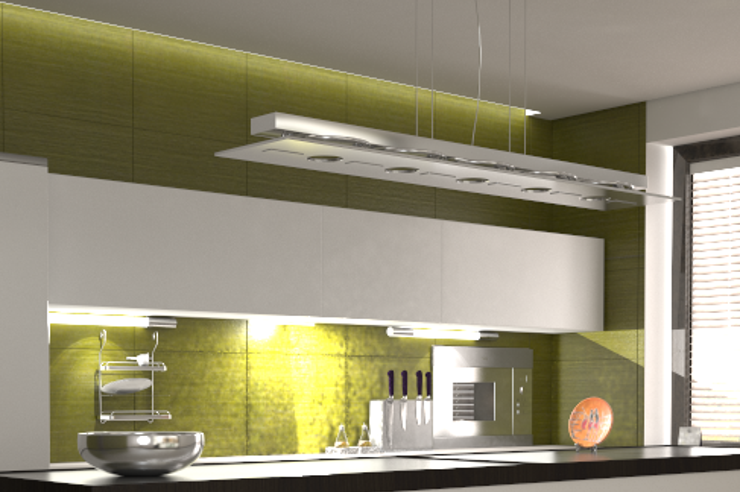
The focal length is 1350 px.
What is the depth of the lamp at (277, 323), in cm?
550.3
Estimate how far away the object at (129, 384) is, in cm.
493.6
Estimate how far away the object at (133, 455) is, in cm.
336.7
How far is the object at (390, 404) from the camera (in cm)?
570.0
